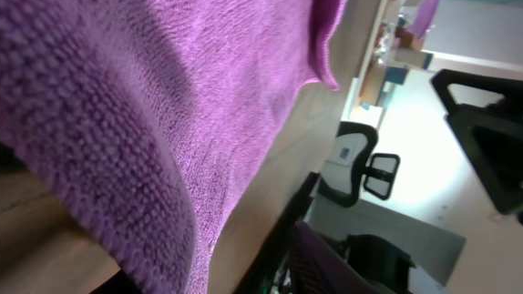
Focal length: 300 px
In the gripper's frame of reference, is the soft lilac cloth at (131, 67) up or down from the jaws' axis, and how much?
up: 52 mm
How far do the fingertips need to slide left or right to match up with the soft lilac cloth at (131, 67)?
left: 27 mm
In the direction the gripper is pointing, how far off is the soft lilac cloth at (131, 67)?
8 mm
